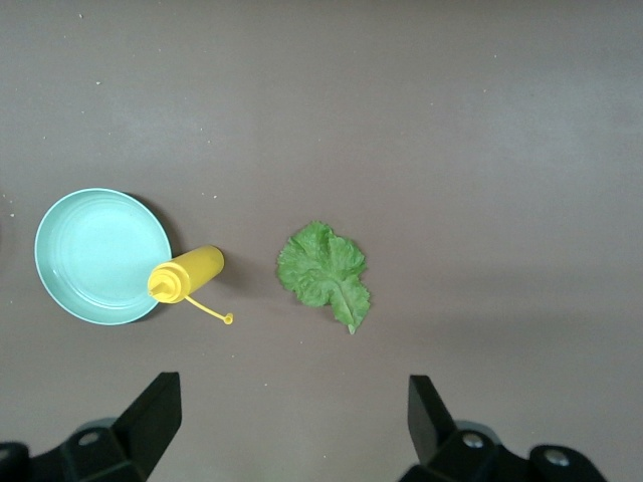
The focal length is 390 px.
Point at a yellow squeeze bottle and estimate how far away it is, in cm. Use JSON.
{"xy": [179, 276], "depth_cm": 41.8}
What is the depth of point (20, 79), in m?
0.541
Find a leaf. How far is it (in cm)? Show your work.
Location: (319, 263)
Edges: (286, 245), (369, 298)
Span in pixels = √((369 − 286)² + (298 − 245)²) = 98 px
Real span ≈ 14.2 cm
Depth = focal length × real span ÷ span in pixels = 390 × 14.2 ÷ 98 = 56.5 cm
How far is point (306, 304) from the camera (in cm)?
57.3
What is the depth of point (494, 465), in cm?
9.6
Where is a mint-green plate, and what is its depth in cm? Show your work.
Location: (101, 243)
Edges: (81, 318), (119, 192)
Span in pixels = √((119 − 81)² + (318 − 192)²) = 132 px
Real span ≈ 19.7 cm
Depth = focal length × real span ÷ span in pixels = 390 × 19.7 ÷ 132 = 58.2 cm
